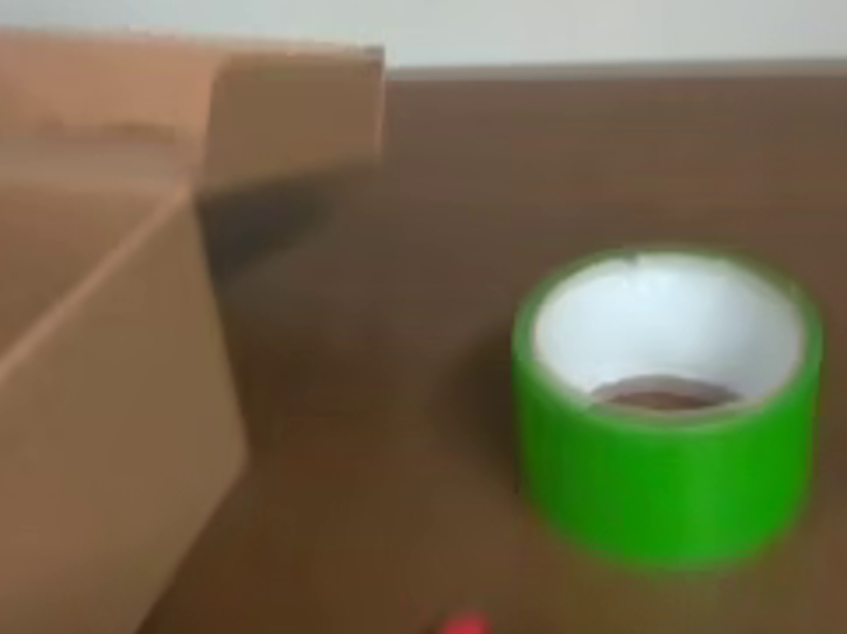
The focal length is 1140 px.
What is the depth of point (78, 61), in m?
0.455
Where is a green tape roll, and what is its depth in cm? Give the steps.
Pixel: (663, 334)
Endpoints: (668, 250), (668, 565)
Span in the image = 565 − 250 = 315 px
True span ≈ 9.8 cm
Depth = focal length × true span / span in the image = 1140 × 9.8 / 315 = 35.5 cm
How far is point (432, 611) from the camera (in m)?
0.309
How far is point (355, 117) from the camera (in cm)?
42.3
